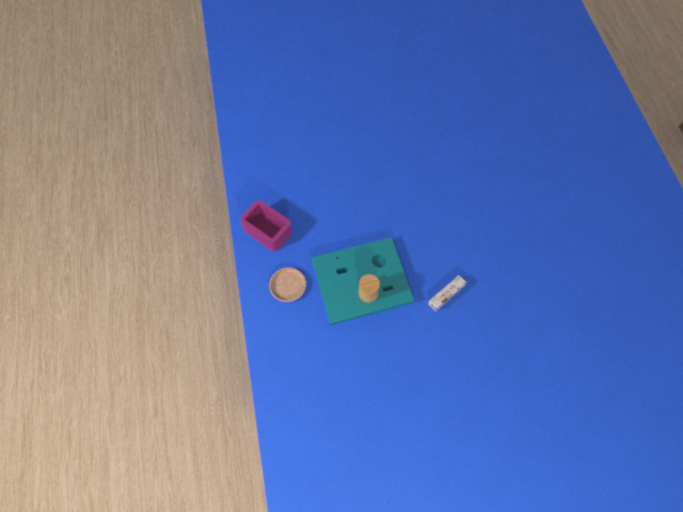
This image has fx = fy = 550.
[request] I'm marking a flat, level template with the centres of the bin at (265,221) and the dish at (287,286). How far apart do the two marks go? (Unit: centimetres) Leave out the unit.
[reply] 12.0
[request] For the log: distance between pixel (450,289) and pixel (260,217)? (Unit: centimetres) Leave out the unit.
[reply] 37.7
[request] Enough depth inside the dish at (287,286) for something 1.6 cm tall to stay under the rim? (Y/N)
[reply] N
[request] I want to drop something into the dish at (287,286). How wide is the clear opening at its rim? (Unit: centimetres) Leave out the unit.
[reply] 6.1
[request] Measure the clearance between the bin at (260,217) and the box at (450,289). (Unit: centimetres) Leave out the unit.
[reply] 28.2
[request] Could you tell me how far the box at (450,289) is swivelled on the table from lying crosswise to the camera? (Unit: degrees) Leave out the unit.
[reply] 41
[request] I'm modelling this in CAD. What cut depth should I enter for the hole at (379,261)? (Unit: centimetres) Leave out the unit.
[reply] 1.0
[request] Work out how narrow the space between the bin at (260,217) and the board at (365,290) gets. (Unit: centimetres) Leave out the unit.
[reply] 6.3
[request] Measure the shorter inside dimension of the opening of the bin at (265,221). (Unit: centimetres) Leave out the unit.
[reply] 4.0
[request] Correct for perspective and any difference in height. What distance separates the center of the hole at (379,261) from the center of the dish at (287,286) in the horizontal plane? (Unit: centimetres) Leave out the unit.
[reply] 17.0
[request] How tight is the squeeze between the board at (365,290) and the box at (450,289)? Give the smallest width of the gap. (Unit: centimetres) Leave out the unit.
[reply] 2.6
